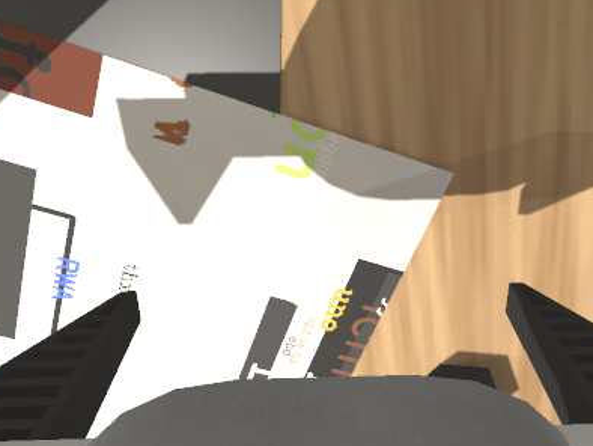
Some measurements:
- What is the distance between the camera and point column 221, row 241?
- around 0.174 meters
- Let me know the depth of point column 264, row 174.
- around 0.162 meters
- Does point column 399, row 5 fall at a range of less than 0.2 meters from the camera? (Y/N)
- Y
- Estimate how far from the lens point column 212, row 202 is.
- around 0.167 meters
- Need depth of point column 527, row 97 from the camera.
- around 0.148 meters
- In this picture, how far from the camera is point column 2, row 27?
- around 0.144 meters
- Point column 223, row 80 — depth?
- around 0.148 meters
